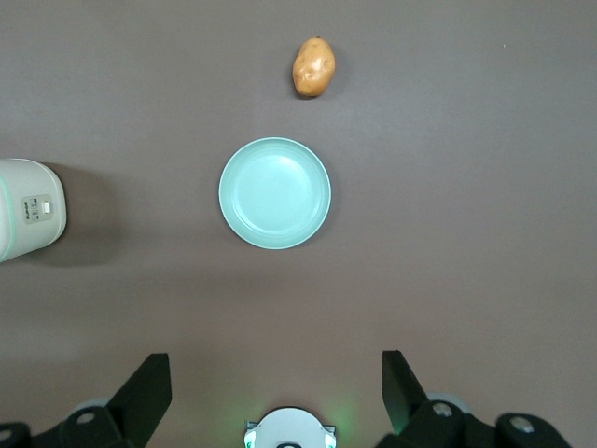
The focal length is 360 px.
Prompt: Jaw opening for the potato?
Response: 65 mm.

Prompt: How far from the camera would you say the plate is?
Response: 639 mm.

